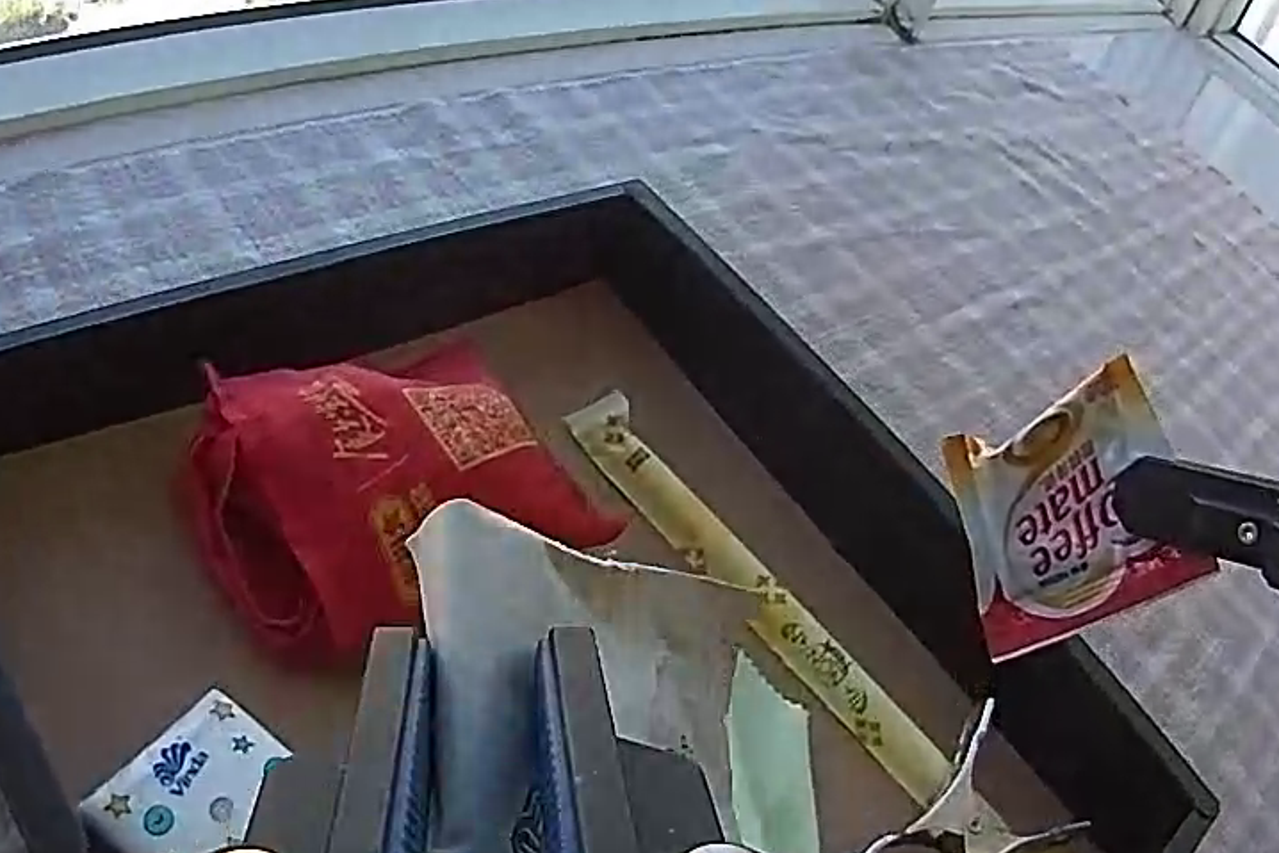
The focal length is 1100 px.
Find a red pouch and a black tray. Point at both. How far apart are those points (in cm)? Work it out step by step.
Red pouch: at (391, 487), depth ~ 32.9 cm
Black tray: at (328, 282), depth ~ 39.3 cm
Difference across the image ~ 7.3 cm
Depth difference = 39.3 - 32.9 = 6.4 cm
Distance = sqrt(difference across the image**2 + depth difference**2) = sqrt(7.3**2 + 6.4**2) = 9.7 cm
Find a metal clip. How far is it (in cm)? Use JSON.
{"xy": [952, 834], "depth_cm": 31.0}
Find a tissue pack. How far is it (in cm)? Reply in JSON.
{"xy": [186, 780], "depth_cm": 26.0}
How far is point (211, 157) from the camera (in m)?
0.493
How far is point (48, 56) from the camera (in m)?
0.488
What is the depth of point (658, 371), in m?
0.456
